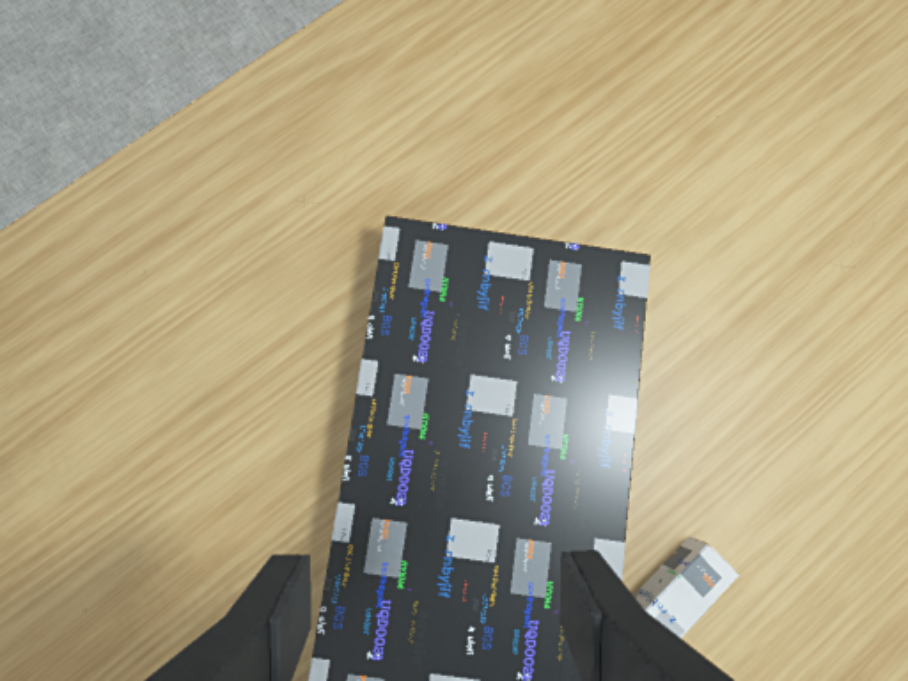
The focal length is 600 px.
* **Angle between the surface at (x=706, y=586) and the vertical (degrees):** 90
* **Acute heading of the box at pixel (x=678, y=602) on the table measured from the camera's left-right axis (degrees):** 43
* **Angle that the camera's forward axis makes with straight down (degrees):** 10
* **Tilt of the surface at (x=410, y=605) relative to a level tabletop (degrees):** 0
